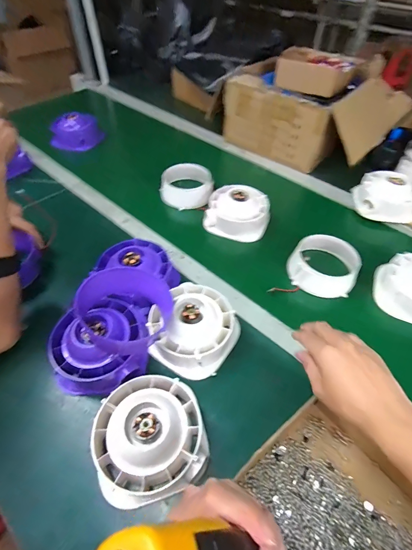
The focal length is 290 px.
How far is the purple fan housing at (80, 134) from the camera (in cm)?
89.6
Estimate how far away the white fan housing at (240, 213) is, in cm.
67.2
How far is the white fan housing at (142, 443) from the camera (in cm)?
36.9
